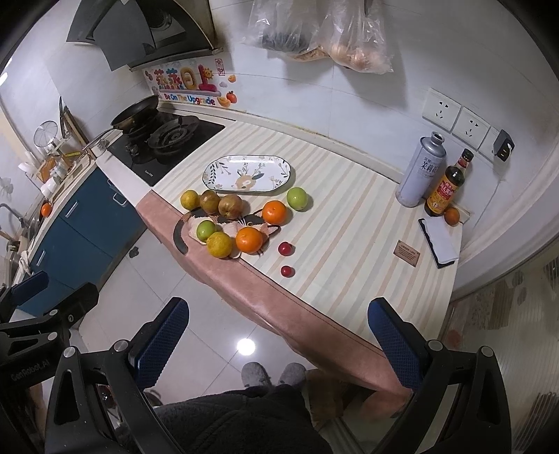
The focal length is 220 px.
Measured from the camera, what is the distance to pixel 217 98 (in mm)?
807

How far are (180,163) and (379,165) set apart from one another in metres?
0.713

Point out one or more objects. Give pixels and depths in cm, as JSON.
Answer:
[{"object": "can", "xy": [420, 171], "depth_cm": 44.9}, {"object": "empty oval patterned plate", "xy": [249, 173], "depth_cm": 65.9}, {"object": "sauce bottle", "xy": [445, 188], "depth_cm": 44.6}, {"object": "notebook", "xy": [440, 243], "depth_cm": 48.8}]

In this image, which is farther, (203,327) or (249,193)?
(203,327)

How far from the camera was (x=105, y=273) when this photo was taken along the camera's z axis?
4.312ft

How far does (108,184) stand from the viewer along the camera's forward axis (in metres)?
1.047

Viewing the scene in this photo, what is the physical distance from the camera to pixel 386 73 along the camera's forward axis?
14.62 inches

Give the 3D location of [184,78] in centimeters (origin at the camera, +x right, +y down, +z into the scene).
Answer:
(-46.0, -78.9, 77.7)

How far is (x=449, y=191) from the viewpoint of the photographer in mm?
439

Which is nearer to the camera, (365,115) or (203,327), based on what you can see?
(365,115)

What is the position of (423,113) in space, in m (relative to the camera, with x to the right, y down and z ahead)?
(0.373, -0.318, 0.390)

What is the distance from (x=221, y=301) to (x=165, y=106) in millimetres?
1296

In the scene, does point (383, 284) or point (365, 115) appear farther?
point (365, 115)

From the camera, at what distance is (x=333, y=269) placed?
19.59 inches

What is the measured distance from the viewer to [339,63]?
36.2cm

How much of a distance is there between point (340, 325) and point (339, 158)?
528 millimetres

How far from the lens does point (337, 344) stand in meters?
0.413

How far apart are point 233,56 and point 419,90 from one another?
2.054 ft
